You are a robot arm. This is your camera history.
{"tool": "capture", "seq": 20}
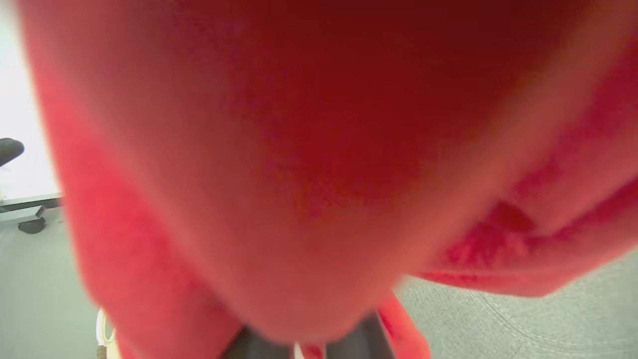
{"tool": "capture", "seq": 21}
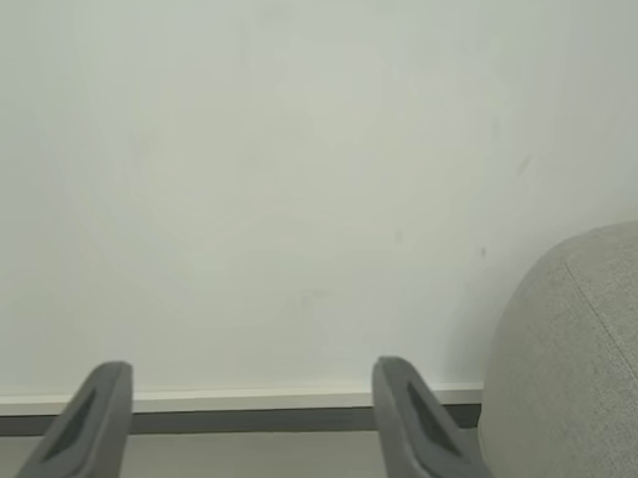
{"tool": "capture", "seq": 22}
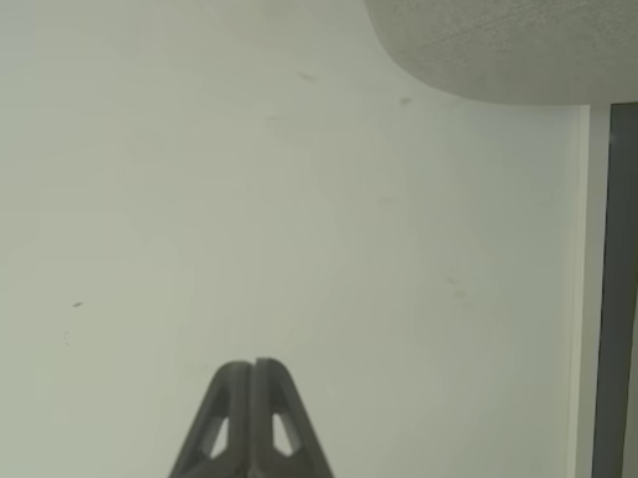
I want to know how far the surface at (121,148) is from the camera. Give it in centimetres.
56.7
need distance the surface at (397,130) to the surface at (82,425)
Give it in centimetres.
43.3
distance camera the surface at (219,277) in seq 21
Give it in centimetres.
68.2
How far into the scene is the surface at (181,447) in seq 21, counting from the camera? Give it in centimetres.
74.5
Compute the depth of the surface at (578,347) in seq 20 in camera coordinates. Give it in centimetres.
17.0
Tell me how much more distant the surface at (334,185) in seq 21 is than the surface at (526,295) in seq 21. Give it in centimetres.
11.3
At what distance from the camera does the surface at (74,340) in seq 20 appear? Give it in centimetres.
49.2
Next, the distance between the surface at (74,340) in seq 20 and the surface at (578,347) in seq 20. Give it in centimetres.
82.8
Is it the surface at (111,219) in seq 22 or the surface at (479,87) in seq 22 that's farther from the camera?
surface at (111,219) in seq 22
